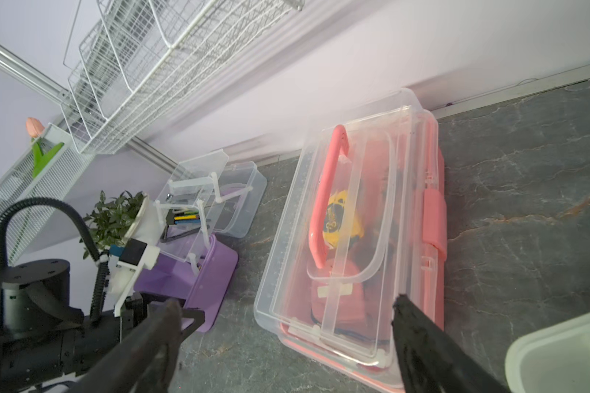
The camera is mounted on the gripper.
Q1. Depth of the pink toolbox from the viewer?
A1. 21.0 cm

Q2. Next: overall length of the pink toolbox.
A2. 25.7 cm

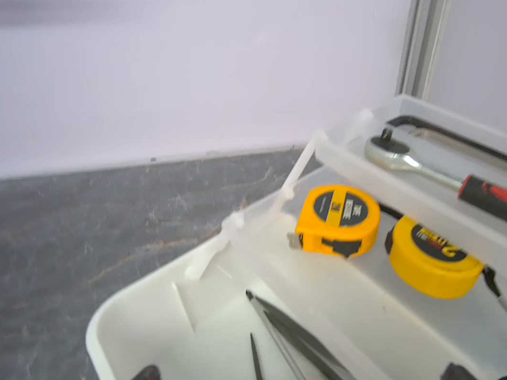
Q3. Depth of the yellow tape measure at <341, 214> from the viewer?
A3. 23.6 cm

